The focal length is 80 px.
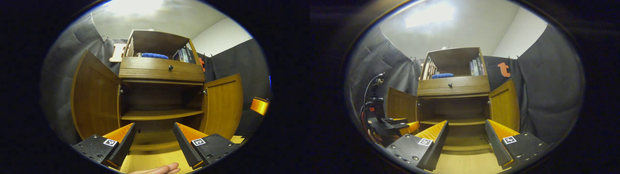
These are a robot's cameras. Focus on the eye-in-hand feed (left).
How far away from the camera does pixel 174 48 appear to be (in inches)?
29.09

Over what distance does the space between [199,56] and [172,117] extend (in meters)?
1.242

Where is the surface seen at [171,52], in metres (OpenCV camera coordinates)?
(0.198, -0.466, 0.786)

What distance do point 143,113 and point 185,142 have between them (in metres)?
0.428

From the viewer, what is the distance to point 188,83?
0.431m

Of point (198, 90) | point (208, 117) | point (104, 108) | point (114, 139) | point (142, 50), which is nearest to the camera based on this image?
point (114, 139)

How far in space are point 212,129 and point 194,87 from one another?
0.385 m

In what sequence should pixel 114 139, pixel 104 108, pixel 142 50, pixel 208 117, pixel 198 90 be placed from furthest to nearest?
pixel 142 50 > pixel 198 90 > pixel 208 117 > pixel 104 108 > pixel 114 139

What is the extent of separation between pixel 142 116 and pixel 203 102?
40.4 centimetres

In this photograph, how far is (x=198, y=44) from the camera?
4.651ft

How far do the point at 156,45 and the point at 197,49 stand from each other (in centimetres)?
140.0

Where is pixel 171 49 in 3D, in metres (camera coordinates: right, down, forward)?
(0.193, -0.490, 0.750)

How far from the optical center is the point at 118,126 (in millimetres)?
293

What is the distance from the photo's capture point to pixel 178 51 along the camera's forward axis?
66.2cm

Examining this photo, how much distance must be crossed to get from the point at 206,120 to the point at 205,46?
177.2cm

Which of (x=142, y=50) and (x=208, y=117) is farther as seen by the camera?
(x=142, y=50)

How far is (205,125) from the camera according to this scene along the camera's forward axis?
0.372m

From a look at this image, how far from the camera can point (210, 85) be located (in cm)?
38.9

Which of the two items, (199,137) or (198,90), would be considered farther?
(198,90)

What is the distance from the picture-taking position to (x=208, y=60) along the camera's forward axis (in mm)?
1061

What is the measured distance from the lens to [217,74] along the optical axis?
960 mm

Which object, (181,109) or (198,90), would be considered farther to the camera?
(181,109)

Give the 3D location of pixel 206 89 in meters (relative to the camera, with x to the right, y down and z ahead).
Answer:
(0.334, 0.011, 0.416)
